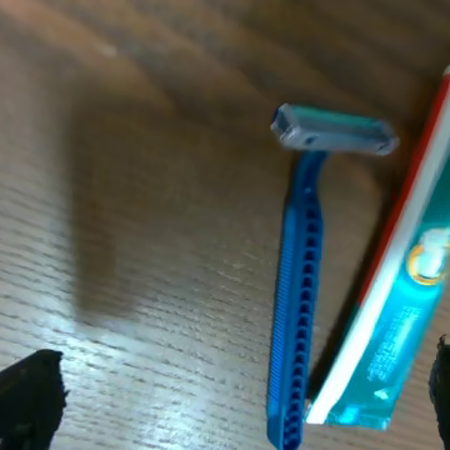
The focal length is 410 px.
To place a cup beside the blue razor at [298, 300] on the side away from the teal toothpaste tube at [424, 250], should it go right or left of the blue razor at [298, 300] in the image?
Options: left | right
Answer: left
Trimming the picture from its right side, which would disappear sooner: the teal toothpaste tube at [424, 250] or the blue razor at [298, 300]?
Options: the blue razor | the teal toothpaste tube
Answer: the teal toothpaste tube
